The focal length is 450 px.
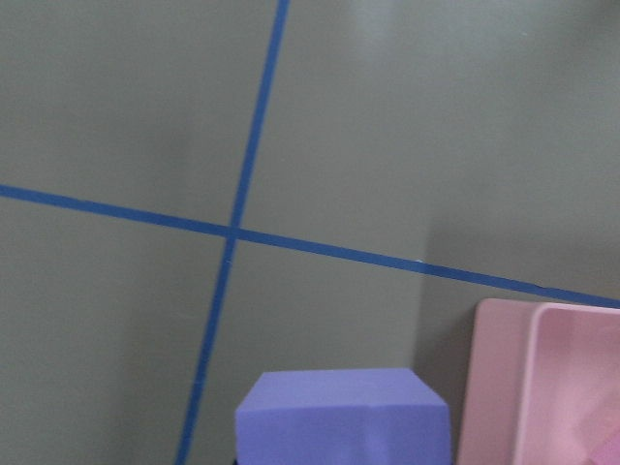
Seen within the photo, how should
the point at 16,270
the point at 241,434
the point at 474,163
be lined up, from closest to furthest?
the point at 241,434 < the point at 16,270 < the point at 474,163

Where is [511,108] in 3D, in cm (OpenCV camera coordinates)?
(19.6, -12.3, 43.7)

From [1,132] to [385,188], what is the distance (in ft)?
1.113

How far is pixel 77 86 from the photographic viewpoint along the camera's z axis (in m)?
0.390

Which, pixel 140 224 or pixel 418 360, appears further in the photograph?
pixel 418 360

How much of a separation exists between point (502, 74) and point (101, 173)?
1.263 feet

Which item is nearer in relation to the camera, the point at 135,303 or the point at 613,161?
the point at 135,303

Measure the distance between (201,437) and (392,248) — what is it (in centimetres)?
24.4

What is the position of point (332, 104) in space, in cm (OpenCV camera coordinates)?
(2.1, -12.1, 41.6)

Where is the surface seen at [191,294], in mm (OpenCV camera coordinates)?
(-106, 53, 401)

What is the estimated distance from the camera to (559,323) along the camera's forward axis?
0.439 meters

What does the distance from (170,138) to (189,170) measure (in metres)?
0.033

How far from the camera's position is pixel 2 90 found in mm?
383

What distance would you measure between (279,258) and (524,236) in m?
0.239

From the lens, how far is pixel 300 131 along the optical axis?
41.3cm

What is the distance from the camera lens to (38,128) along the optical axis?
386 mm

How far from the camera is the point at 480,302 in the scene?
41.8cm

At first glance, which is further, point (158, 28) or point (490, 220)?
point (490, 220)

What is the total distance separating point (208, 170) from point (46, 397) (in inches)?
9.49

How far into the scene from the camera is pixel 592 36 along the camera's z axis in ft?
1.465

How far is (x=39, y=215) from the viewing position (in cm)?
38.6

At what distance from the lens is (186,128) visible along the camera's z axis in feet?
1.314

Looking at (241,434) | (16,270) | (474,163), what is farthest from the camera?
(474,163)
